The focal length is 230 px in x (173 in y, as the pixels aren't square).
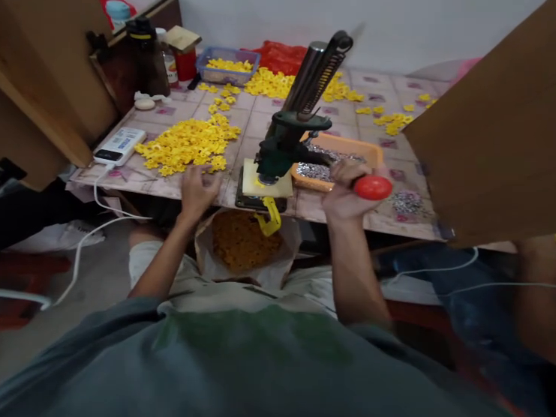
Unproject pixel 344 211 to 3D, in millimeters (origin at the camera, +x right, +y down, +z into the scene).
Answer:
(79, 3, 317)

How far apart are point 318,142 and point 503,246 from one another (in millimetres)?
508

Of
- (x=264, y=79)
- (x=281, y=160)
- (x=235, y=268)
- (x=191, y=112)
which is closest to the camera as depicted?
(x=281, y=160)

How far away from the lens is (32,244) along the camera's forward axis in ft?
2.74

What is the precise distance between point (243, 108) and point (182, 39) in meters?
0.32

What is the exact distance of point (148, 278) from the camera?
1.326 feet

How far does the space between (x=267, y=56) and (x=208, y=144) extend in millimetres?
613

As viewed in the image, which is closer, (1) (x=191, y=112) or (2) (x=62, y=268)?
(1) (x=191, y=112)

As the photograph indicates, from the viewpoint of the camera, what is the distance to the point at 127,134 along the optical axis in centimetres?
51.0

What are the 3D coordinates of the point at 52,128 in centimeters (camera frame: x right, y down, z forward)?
(-43.2, -20.1, 35.6)

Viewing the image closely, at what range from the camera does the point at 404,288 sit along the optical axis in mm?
1037

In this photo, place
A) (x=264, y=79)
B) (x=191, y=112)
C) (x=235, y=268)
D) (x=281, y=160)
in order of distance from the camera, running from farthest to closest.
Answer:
(x=235, y=268) > (x=264, y=79) > (x=191, y=112) > (x=281, y=160)

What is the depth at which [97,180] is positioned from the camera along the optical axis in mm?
458

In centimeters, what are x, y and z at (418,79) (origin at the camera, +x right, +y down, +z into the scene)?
(57.4, -70.9, 100.5)

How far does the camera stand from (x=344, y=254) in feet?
1.23

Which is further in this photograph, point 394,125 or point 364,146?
point 394,125

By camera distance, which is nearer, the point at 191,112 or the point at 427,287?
the point at 191,112

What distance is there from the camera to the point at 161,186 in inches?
19.85

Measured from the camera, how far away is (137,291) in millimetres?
401

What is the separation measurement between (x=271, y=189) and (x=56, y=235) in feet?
3.37

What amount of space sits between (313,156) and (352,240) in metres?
0.19

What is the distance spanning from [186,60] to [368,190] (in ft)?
2.67

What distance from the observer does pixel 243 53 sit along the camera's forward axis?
78.8 centimetres
